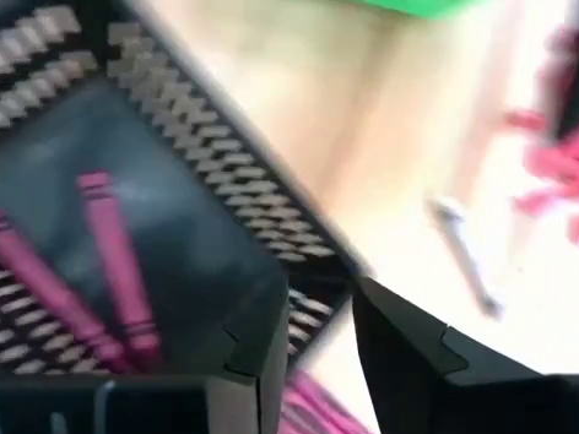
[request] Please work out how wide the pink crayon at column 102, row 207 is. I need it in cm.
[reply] 1.3
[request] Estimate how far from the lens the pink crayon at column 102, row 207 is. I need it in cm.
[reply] 17.2
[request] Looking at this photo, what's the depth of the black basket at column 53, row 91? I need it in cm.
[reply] 16.1
